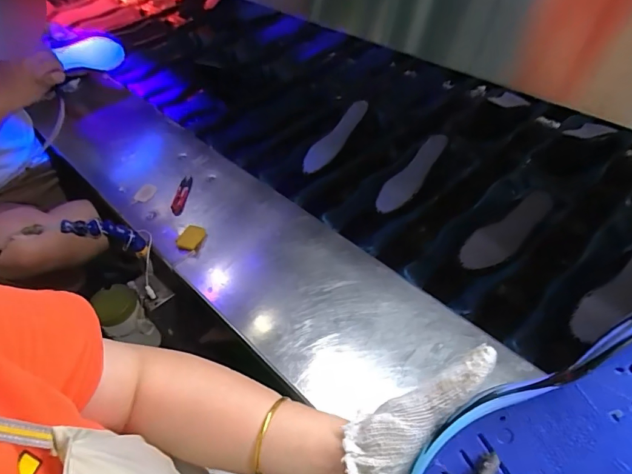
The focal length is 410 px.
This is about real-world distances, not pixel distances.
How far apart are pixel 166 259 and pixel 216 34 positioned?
103.9 centimetres

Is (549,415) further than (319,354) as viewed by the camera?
No

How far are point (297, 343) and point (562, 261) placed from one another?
1.715 feet

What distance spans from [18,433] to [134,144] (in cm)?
86.1

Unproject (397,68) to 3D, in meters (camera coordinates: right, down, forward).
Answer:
(0.248, -0.514, 1.304)

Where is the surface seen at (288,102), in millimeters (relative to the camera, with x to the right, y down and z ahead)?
(-78, -369, 1159)

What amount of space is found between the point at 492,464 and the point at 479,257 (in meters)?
0.484

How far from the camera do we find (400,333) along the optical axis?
1.859ft

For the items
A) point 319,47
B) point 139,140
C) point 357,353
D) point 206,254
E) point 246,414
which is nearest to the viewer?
point 246,414

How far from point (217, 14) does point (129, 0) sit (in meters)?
0.540

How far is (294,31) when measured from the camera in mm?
1385

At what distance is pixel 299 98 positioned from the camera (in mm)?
1155

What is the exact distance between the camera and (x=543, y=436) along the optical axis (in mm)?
241

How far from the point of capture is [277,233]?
721 mm

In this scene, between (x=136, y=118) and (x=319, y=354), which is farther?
(x=136, y=118)

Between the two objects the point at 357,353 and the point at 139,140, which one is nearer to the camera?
the point at 357,353

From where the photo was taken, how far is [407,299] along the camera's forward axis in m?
0.608

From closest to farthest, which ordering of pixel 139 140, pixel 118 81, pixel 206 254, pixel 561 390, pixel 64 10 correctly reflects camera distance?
1. pixel 561 390
2. pixel 206 254
3. pixel 139 140
4. pixel 118 81
5. pixel 64 10

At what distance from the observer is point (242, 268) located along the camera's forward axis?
671 millimetres

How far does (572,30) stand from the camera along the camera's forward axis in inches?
24.80

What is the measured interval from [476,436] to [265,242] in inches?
19.85

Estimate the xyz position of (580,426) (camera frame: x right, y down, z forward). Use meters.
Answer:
(0.152, 0.109, 0.235)

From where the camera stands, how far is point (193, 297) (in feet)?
2.329
